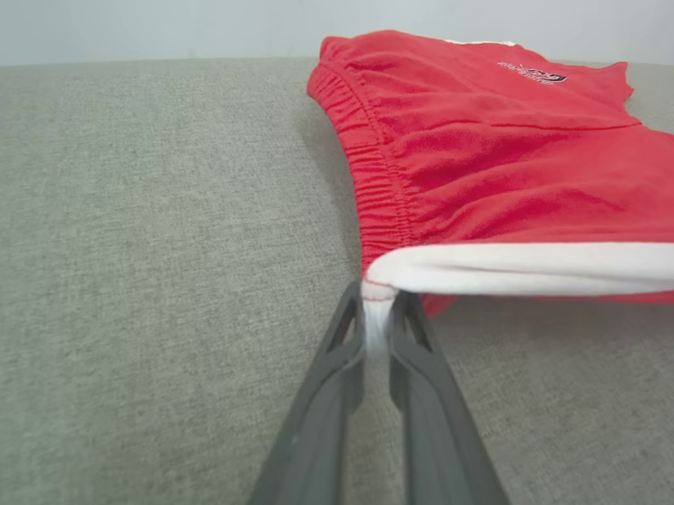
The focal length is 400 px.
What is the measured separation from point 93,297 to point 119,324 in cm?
1.4

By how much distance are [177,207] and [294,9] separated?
0.36m

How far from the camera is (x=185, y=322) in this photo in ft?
0.40

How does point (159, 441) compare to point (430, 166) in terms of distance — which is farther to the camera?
point (430, 166)

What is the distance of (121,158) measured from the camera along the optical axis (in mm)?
172

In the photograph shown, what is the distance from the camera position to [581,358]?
0.414 ft

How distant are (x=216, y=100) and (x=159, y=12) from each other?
0.838 ft

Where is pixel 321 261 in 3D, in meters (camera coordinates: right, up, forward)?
(-0.005, -0.003, 0.141)

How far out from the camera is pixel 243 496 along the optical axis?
0.10 meters

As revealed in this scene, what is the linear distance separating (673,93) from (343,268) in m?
0.39

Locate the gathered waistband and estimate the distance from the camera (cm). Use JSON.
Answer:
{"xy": [382, 189], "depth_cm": 14.2}

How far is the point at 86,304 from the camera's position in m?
0.12

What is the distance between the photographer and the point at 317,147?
189 millimetres

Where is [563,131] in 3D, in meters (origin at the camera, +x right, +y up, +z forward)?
(0.110, 0.059, 0.183)

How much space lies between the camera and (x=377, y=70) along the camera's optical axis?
0.18 m

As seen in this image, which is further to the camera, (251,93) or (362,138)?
(251,93)

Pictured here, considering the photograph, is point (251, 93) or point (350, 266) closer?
point (350, 266)

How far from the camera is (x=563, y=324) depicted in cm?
13.4
